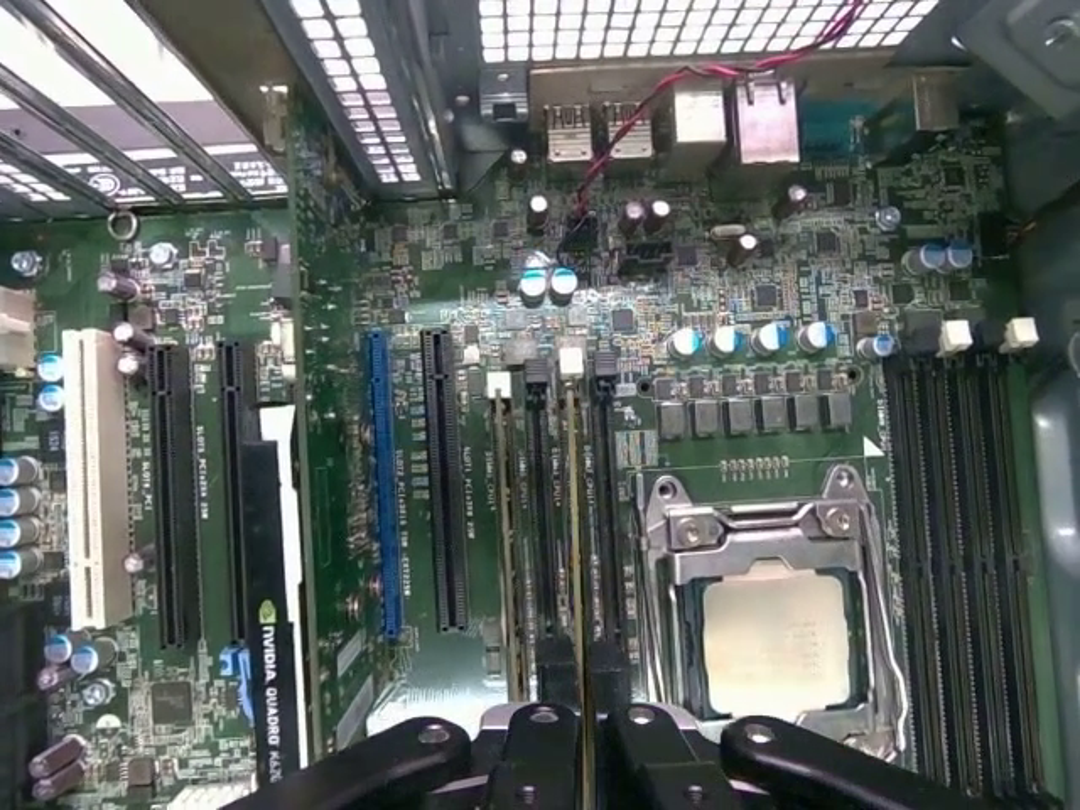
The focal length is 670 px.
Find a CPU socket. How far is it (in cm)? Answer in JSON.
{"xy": [775, 642], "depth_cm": 19.9}
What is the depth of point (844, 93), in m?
0.20
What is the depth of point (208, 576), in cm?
20.2
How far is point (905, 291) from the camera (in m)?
0.21
